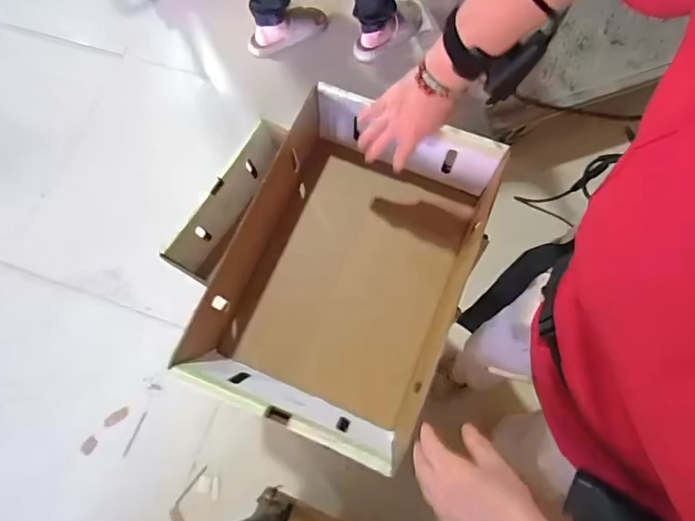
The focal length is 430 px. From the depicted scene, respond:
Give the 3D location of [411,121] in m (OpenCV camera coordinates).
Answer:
(0.077, -0.167, 0.521)

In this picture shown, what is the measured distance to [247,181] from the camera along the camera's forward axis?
81.9cm

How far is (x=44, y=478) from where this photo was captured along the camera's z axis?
1.149 meters

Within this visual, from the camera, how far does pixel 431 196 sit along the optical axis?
2.247 ft

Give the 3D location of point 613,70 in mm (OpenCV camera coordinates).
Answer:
(756, -539, 1232)

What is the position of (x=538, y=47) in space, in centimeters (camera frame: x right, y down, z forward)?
(18.7, -20.9, 42.6)

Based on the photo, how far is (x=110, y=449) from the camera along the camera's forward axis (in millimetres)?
1173

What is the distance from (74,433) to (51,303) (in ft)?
1.256

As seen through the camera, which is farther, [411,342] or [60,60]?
[60,60]

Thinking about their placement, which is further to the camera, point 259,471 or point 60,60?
point 60,60

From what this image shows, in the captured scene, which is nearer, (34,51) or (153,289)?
(153,289)

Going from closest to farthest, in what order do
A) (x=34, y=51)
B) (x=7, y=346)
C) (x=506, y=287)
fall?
(x=506, y=287), (x=7, y=346), (x=34, y=51)

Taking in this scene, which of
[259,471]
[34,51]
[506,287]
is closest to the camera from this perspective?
[506,287]

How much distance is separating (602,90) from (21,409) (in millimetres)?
1885

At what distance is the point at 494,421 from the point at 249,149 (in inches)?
33.40

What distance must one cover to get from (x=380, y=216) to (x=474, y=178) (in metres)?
0.155

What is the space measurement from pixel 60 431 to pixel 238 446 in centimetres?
50.5

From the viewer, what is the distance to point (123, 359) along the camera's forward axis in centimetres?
122.8

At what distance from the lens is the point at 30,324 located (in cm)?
128.1

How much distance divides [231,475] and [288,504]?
294 mm

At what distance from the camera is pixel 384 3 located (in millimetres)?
1357

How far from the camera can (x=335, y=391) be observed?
598 millimetres

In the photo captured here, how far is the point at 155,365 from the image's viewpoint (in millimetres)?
1228
